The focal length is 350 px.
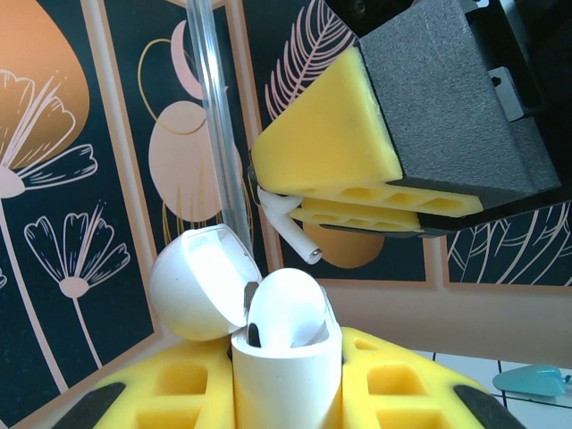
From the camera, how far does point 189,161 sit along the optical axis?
0.73 meters

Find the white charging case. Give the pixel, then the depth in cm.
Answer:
(286, 385), 5.8 cm

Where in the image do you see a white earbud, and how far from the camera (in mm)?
[290, 228], 114 mm

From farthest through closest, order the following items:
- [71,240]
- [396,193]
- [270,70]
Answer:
1. [270,70]
2. [71,240]
3. [396,193]

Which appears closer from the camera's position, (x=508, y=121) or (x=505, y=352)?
(x=508, y=121)

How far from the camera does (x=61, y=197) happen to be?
1.628 ft

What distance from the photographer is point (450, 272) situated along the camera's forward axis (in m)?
0.66

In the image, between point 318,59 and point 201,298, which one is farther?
point 318,59

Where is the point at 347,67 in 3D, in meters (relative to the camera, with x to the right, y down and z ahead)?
(0.015, -0.036, 0.085)

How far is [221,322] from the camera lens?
0.07 metres

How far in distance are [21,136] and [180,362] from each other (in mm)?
523

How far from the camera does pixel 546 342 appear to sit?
1.987ft

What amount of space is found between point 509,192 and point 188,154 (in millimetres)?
706

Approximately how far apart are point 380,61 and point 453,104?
0.067ft

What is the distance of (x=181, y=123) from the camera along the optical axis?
2.354ft

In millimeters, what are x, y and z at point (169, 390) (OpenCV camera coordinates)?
(-22, 33, 66)

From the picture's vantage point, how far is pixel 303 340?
0.06m

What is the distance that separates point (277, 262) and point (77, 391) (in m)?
0.46

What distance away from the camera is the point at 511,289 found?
24.24 inches
